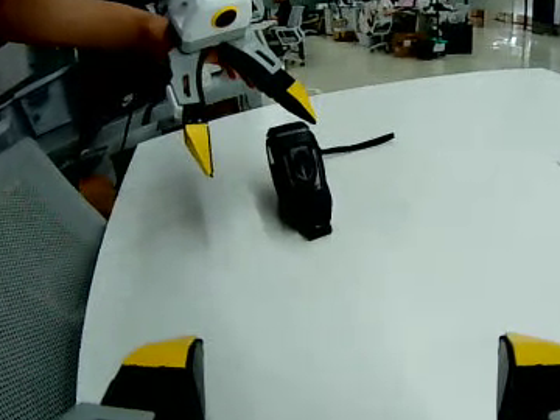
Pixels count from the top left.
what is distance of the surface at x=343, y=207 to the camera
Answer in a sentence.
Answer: The distance from the camera to the surface at x=343, y=207 is 32.8 cm.
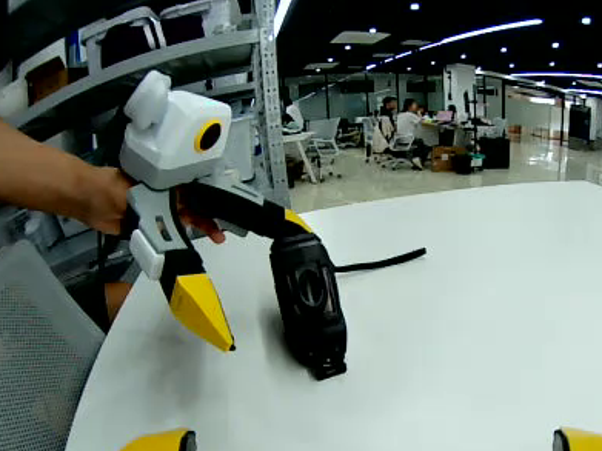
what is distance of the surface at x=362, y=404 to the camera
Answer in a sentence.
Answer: The distance from the camera to the surface at x=362, y=404 is 18.9 cm.
